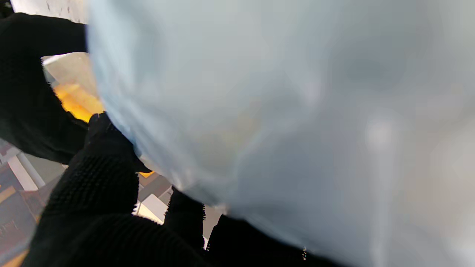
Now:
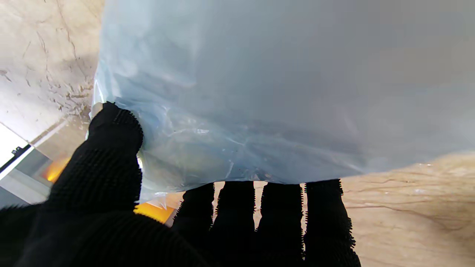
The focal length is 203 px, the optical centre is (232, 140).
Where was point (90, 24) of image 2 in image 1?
out of view
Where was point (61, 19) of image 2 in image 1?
out of view
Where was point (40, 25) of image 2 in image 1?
out of view
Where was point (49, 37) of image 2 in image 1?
out of view
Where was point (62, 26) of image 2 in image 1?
out of view
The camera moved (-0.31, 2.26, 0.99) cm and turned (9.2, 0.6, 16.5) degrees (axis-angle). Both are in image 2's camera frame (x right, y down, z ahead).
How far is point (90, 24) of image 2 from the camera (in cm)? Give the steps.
In image 1: out of view, so can't triangulate
Estimated depth ≈ 16.5 cm
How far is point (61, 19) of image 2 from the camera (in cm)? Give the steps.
In image 1: out of view, so can't triangulate
Estimated depth ≈ 17.4 cm
